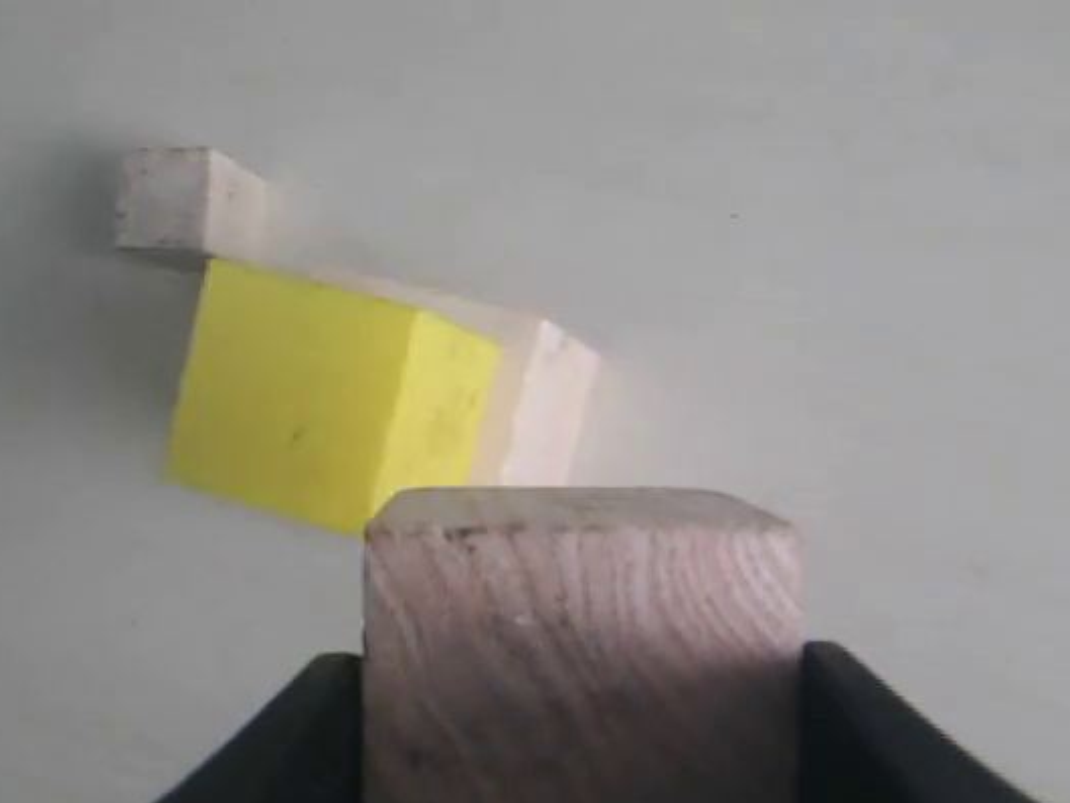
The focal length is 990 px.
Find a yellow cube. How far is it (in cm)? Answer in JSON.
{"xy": [328, 399], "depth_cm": 24.4}
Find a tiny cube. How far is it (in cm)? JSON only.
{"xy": [193, 207], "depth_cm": 37.0}
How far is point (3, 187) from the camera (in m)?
0.443
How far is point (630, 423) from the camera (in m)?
0.369
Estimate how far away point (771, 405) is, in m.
0.357
